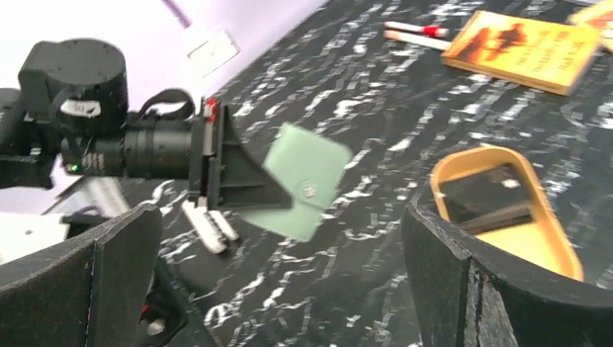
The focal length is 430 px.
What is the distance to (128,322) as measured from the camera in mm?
119

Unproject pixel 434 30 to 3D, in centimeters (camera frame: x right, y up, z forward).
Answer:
(20.9, 23.5, 69.6)

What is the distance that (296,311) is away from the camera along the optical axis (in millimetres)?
503

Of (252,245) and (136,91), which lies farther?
(136,91)

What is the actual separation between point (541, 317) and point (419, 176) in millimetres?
498

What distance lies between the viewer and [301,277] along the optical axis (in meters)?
0.53

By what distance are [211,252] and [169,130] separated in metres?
0.27

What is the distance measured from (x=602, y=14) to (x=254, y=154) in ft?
1.77

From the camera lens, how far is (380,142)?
608mm

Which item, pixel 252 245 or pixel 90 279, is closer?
pixel 90 279

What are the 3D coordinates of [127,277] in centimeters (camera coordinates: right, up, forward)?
(-5.0, -2.9, 11.9)

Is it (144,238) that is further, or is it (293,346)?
(293,346)

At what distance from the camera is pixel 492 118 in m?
0.57

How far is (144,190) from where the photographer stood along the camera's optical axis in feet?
2.36

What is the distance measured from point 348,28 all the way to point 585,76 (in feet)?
1.30

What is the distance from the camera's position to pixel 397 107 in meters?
0.64

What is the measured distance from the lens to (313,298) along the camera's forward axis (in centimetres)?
50.5

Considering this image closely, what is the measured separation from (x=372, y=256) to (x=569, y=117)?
301 mm

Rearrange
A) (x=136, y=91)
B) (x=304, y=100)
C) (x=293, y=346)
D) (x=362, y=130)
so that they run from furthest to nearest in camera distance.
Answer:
1. (x=136, y=91)
2. (x=304, y=100)
3. (x=362, y=130)
4. (x=293, y=346)

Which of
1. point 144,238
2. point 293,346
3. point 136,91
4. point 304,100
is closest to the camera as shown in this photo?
point 144,238

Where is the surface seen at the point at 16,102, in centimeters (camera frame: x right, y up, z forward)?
(-23.9, 5.9, 34.6)

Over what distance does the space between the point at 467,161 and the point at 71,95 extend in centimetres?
41.2

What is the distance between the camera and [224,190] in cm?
39.7
